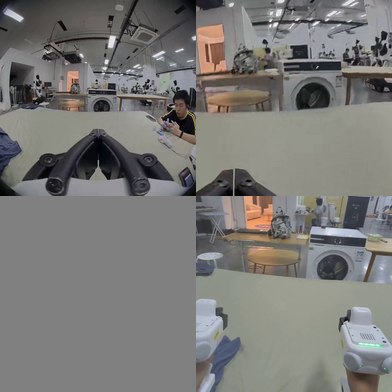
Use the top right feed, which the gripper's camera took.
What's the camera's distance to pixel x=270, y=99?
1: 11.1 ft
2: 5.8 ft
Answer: 2
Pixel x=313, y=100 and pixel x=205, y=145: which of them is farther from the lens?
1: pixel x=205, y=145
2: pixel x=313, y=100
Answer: 2
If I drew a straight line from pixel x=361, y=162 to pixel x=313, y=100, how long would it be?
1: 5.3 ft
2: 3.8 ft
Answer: 2
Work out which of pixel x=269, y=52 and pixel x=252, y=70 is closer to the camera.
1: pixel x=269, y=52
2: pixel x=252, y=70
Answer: 2
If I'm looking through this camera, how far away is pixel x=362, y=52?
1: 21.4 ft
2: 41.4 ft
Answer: 1
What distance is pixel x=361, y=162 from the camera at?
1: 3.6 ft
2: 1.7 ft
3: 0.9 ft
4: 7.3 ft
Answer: 2
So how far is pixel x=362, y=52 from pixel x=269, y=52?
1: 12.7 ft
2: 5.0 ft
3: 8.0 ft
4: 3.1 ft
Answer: 1
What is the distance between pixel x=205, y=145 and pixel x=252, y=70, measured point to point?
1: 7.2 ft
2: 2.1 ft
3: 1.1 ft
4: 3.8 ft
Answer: 4
